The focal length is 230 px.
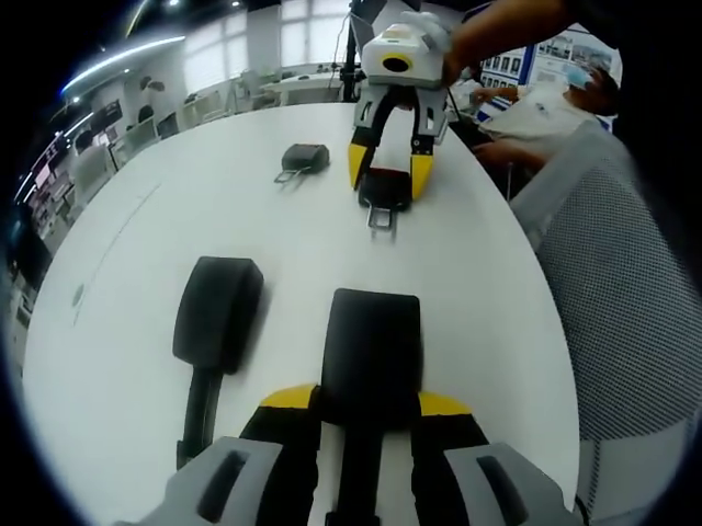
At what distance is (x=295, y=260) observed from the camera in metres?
0.178

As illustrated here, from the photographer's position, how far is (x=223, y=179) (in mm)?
258

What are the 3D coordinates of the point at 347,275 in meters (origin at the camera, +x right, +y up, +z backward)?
(-0.010, 0.006, -0.172)

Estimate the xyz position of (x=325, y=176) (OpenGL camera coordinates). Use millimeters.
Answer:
(-42, 126, -253)

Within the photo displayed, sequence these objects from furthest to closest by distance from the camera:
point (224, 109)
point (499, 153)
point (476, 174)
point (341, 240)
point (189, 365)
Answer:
point (224, 109) → point (499, 153) → point (476, 174) → point (341, 240) → point (189, 365)

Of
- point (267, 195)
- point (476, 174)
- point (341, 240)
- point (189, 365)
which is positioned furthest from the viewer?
point (476, 174)

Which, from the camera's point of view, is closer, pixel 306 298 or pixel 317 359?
pixel 317 359

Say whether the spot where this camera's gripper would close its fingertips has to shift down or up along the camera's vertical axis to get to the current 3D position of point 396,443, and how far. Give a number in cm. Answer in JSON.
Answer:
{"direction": "down", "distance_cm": 3.0}

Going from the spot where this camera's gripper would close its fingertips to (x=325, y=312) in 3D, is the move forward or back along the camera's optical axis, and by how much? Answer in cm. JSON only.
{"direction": "forward", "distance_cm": 3.8}

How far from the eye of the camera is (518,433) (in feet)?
0.343

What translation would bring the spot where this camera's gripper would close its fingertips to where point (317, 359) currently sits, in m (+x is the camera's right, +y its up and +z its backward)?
(-0.030, 0.012, -0.019)

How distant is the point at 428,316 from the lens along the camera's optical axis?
0.509 ft

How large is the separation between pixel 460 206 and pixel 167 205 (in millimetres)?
381

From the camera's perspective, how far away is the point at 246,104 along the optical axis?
2056 mm

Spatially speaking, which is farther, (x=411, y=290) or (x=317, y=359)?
(x=411, y=290)

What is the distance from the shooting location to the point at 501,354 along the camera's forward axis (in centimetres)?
13.8

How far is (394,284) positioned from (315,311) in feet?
0.196

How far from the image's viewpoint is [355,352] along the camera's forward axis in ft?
0.362

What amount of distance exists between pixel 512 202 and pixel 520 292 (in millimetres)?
162

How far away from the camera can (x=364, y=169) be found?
22.9cm

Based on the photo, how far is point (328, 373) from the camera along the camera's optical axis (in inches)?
4.23

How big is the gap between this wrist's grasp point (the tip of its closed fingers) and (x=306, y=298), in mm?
77

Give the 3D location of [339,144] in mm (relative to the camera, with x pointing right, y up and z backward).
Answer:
(-33, 219, -318)

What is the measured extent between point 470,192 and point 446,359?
8.54 inches

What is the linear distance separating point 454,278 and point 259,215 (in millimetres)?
190

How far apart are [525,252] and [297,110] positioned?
62.0cm

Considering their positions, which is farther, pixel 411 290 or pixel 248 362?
pixel 411 290
